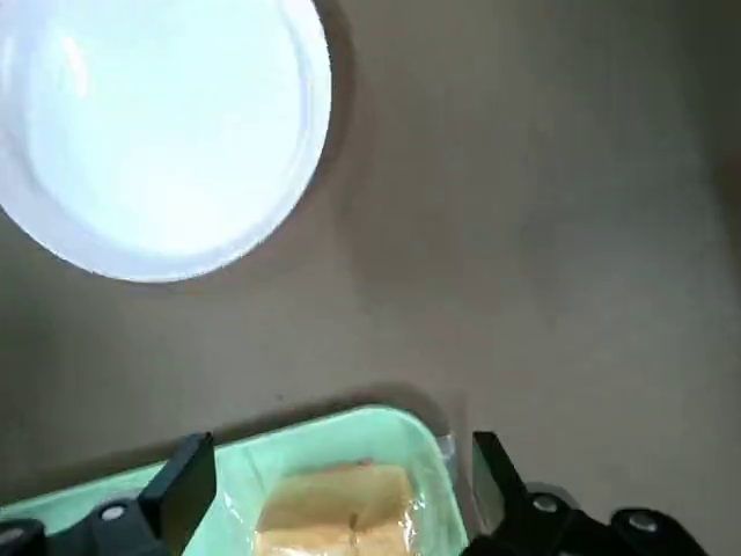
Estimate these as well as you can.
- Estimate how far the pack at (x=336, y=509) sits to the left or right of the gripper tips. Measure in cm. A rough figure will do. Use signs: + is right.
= -1
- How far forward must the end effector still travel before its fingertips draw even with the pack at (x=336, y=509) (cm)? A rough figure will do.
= 6
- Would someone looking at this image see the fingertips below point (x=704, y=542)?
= no
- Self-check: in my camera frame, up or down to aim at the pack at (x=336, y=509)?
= down
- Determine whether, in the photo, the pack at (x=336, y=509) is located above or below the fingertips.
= below
